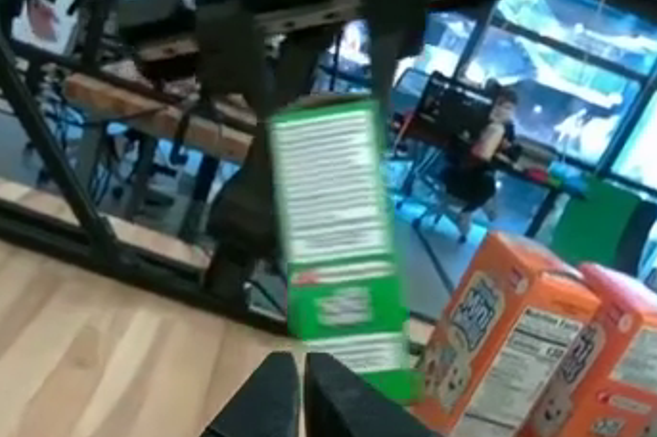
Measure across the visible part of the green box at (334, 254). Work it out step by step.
Physical size ≈ 4.1 cm
Edges: (285, 262), (391, 246)
Apparent size = √((391 - 285)² + (262 - 246)²) = 107 px
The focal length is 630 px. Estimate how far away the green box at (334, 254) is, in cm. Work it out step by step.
Depth = focal length · physical size / apparent size = 630 · 4.1 / 107 = 24.1 cm
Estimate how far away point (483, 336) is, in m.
0.349
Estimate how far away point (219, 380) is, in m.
0.631
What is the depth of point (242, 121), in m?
1.811
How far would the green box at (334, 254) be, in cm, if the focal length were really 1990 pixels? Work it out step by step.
Depth = focal length · physical size / apparent size = 1990 · 4.1 / 107 = 76.3 cm
